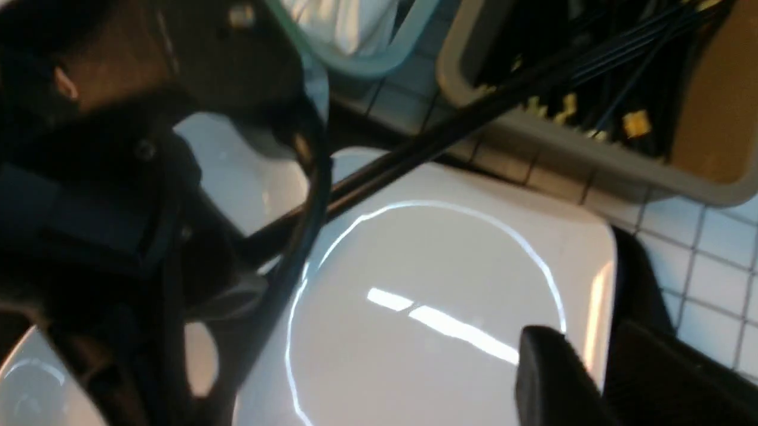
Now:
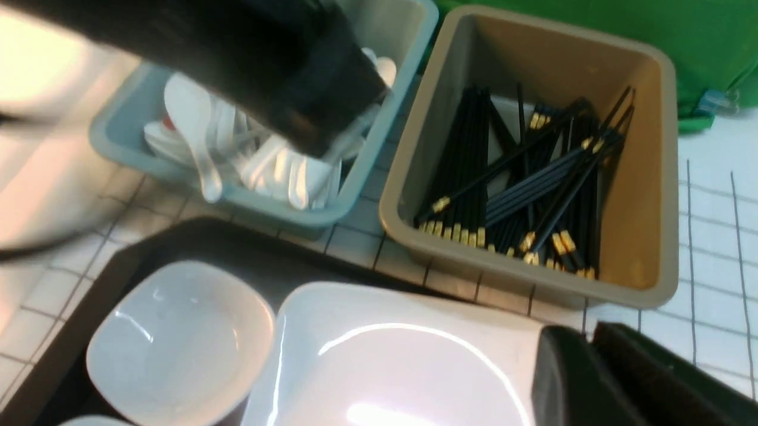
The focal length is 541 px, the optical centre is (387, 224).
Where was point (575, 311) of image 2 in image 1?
[633, 204]
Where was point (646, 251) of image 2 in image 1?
[730, 142]
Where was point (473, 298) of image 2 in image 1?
[524, 179]
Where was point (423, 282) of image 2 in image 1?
[471, 157]
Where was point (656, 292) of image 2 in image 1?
[735, 188]
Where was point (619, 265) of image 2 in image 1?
[693, 156]
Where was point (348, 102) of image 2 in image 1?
moved
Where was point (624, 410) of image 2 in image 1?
on the gripper
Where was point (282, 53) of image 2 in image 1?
moved
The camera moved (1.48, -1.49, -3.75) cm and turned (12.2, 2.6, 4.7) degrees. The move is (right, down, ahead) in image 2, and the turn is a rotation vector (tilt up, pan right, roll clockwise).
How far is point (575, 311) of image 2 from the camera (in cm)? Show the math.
In image 1: (633, 204)
Lens distortion: small
Without the rotation = (633, 204) rotated by (-12.2, -2.6, -4.7) degrees = (609, 300)
Disparity in x = 609 - 575 = 34 px
Pixels from centre = 609 - 387 = 222 px
Depth = (focal length * move right - pixels from centre * move ahead) / disparity = (541 * 1.48 - 222 * (-3.75)) / 34 = (800.68 - (-832.5)) / 34 = 1633.18 / 34 = 48.0 cm
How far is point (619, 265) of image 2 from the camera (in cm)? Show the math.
In image 1: (693, 156)
Lens distortion: small
Without the rotation = (693, 156) rotated by (-12.2, -2.6, -4.7) degrees = (657, 249)
Disparity in x = 657 - 619 = 38 px
Pixels from centre = 657 - 387 = 270 px
Depth = (focal length * move right - pixels from centre * move ahead) / disparity = (541 * 1.48 - 270 * (-3.75)) / 38 = (800.68 - (-1012.5)) / 38 = 1813.18 / 38 = 47.7 cm
